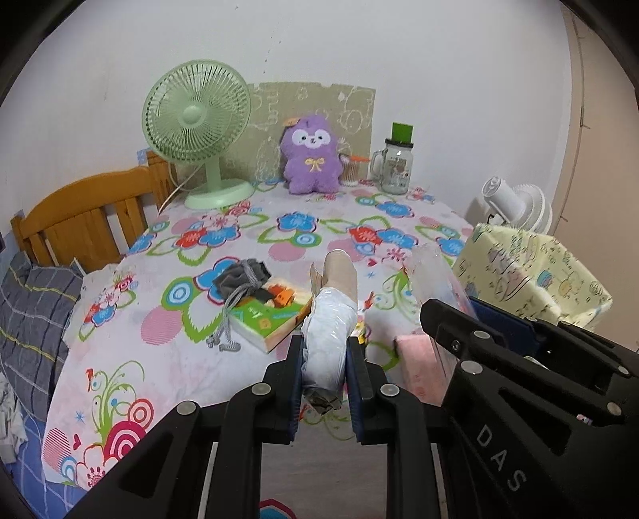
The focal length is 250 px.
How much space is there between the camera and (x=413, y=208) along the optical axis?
530 mm

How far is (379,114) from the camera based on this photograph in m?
0.581

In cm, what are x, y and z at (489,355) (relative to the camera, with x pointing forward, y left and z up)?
(6.5, -5.5, -2.5)

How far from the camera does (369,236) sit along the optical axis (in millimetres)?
404

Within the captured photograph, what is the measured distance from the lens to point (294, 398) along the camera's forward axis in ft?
0.248

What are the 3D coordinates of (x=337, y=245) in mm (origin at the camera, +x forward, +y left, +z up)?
(377, -24, 52)

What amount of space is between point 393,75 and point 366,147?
253mm

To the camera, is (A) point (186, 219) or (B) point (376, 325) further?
(A) point (186, 219)

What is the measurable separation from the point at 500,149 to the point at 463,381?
3.423ft

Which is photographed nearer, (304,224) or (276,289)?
(276,289)

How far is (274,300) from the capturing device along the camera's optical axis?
247 mm

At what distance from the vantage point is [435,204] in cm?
56.8

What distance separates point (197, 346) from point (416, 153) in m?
0.776

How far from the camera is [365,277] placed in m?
0.316

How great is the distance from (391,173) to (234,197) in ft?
1.269

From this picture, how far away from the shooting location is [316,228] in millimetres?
420

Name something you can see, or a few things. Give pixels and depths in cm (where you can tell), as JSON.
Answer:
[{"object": "clear wrapper", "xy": [332, 315]}, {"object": "grey drawstring pouch", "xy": [242, 280], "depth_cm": 25.4}, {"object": "glass mug jar", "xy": [395, 166]}, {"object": "green fan", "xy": [200, 128], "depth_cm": 34.6}, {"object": "pink packet", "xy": [415, 363], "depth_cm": 20.6}, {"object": "floral tablecloth", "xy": [192, 359], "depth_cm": 20.6}]

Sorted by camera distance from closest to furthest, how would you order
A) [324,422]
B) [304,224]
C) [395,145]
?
[324,422] → [304,224] → [395,145]
